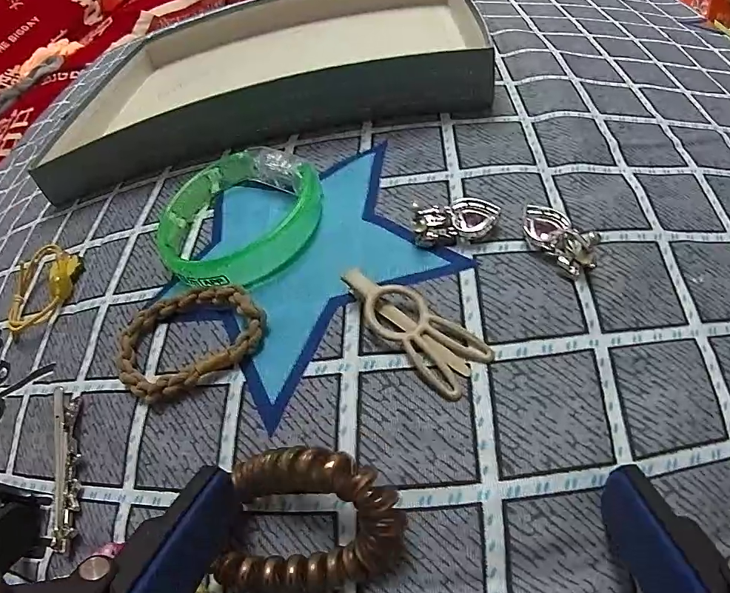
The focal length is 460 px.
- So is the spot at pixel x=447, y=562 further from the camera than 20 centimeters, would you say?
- no
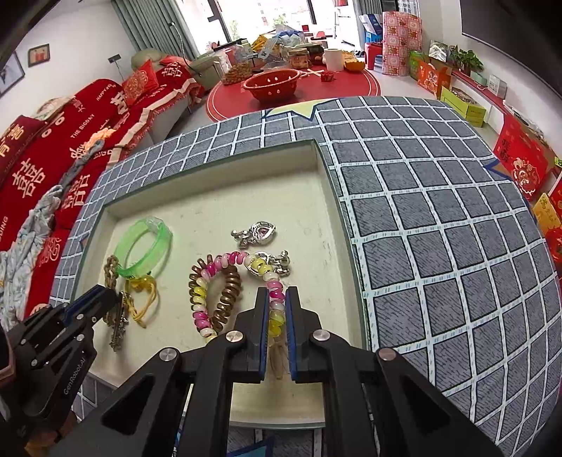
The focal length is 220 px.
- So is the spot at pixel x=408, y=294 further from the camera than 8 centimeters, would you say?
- yes
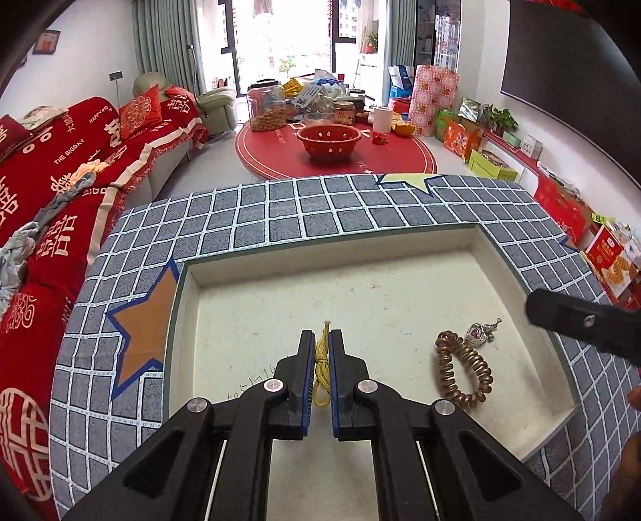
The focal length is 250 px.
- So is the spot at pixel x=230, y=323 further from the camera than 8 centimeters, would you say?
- yes
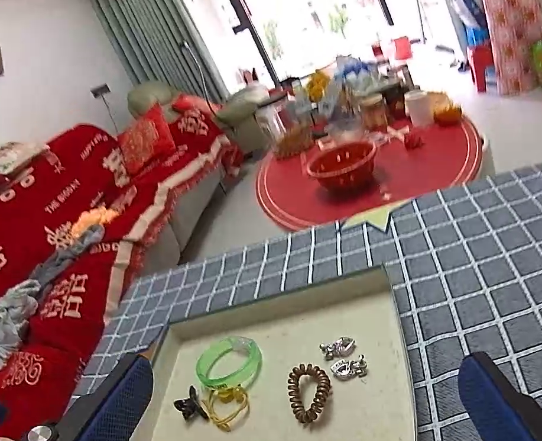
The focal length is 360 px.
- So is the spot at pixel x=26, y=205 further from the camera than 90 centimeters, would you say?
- yes
